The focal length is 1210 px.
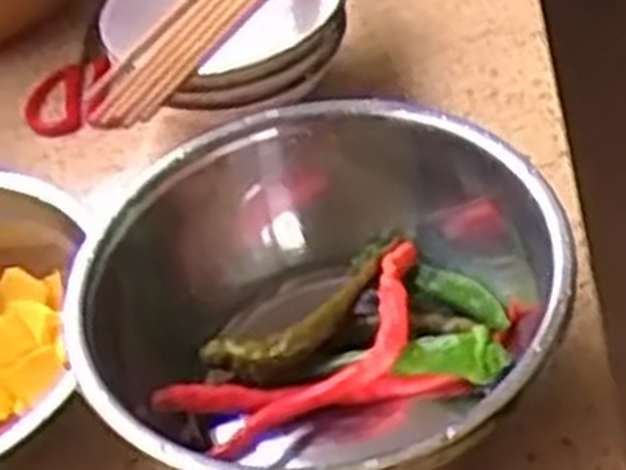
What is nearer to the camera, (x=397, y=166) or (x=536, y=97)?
(x=397, y=166)

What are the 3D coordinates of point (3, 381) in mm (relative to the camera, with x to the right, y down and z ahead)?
(-156, 74, 641)

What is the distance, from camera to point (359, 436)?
2.088ft

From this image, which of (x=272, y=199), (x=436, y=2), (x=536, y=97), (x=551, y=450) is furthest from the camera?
(x=436, y=2)

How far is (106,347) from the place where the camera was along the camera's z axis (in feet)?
2.304

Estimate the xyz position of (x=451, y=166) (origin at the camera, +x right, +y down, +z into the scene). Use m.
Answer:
(0.081, -0.040, 0.698)

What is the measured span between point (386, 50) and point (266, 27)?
0.098 metres

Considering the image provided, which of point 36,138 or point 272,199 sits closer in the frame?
point 272,199

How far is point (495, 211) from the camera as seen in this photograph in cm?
72.0

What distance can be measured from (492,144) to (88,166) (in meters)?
0.319

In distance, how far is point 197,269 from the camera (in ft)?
2.275

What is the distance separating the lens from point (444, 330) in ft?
2.099

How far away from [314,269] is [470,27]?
0.855 ft

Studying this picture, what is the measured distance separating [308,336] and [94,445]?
0.399 ft

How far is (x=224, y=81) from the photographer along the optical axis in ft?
2.399

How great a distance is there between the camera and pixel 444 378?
624 mm

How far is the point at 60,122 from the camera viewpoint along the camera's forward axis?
0.854 m

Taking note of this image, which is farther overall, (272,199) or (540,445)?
(272,199)

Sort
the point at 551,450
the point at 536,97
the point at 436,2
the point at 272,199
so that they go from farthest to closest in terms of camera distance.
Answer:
1. the point at 436,2
2. the point at 536,97
3. the point at 272,199
4. the point at 551,450

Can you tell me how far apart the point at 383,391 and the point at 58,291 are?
0.644 ft

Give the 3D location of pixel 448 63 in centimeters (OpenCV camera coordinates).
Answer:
(9.3, -11.8, 82.5)

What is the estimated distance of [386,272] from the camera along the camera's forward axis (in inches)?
25.03

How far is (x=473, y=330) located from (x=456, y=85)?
0.790 ft
